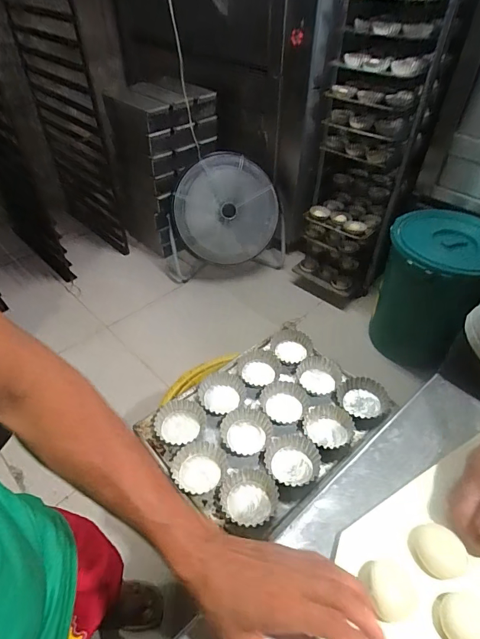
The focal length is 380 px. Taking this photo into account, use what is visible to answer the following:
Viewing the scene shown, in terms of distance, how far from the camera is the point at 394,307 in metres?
1.63

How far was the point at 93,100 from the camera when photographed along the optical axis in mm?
1604

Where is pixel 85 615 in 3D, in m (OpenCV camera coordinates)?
(-0.200, 0.384, 0.494)

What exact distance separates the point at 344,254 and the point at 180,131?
0.93m

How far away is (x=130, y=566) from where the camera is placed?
3.475ft

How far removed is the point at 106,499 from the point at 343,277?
1694 mm

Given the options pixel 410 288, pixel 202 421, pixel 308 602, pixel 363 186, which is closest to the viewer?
pixel 308 602

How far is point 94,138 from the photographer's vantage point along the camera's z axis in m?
1.79

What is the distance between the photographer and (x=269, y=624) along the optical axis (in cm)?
30.7

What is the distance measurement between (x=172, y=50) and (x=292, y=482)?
5.336 ft

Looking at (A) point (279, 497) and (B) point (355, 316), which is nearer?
(A) point (279, 497)

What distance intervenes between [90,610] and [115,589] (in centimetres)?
3.8

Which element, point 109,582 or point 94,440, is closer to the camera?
point 94,440

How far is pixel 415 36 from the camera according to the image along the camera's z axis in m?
1.22

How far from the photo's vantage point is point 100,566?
53.3 centimetres

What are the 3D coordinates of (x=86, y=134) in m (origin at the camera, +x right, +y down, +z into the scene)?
(-0.730, -0.878, 1.805)

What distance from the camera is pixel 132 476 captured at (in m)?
0.34

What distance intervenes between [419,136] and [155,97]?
1.13 m

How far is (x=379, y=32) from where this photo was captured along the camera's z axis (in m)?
1.23

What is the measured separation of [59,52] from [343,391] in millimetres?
1755

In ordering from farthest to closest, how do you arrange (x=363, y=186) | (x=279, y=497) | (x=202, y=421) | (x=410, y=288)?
(x=363, y=186) → (x=410, y=288) → (x=202, y=421) → (x=279, y=497)

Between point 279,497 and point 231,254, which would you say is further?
point 231,254

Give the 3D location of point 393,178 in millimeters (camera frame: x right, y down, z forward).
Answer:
(695, -641, 1726)
